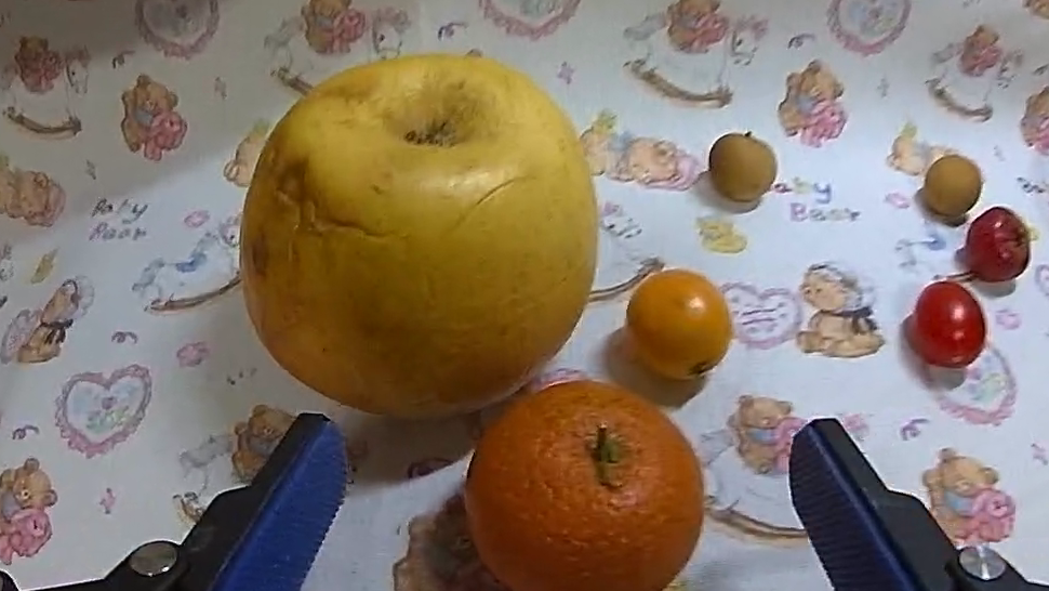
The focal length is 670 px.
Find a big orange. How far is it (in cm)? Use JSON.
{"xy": [585, 496], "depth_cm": 11.5}
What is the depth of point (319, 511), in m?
0.095
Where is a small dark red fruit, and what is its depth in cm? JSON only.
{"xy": [995, 243], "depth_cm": 19.5}
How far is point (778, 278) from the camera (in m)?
0.206
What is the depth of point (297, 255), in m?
0.126
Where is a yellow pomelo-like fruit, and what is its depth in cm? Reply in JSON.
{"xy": [419, 236], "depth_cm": 12.4}
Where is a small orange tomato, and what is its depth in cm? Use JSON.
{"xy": [678, 326], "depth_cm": 16.5}
